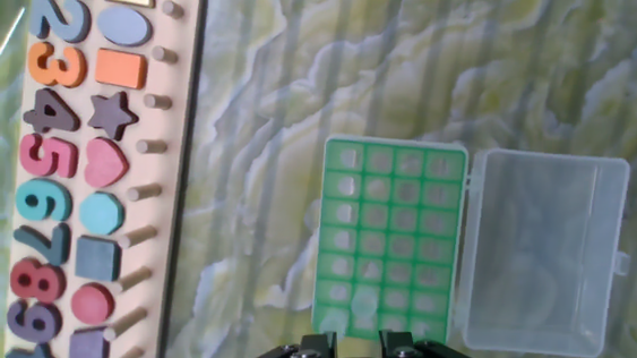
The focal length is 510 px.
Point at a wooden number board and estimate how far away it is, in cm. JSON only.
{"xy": [111, 49], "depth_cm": 43.5}
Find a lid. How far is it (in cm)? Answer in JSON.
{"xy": [547, 198], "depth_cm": 43.0}
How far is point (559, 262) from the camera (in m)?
0.436
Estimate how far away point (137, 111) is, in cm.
44.1
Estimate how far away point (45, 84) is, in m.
0.440
